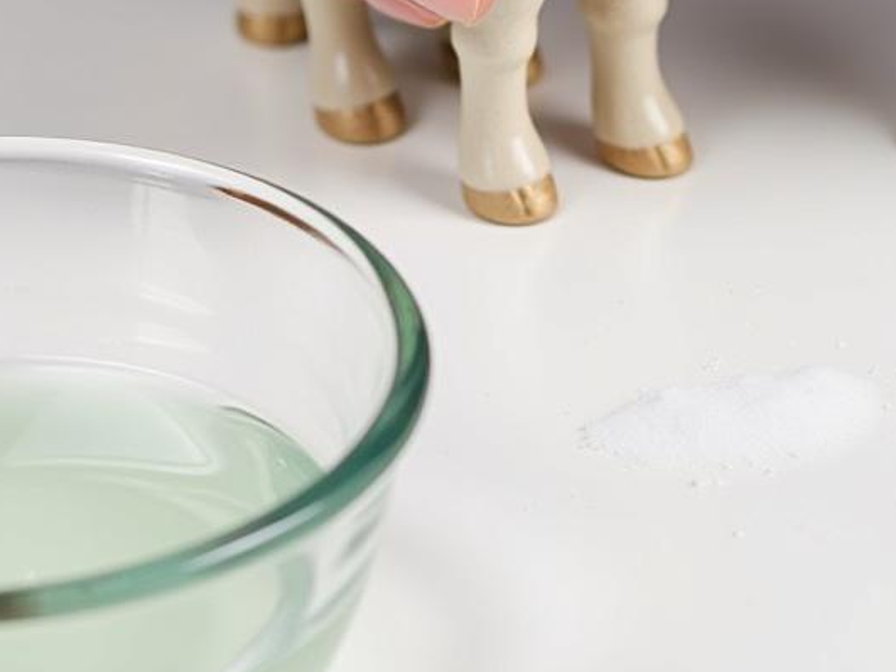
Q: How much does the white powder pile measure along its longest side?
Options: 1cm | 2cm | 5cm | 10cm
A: 5cm
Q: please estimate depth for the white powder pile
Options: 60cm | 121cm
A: 60cm
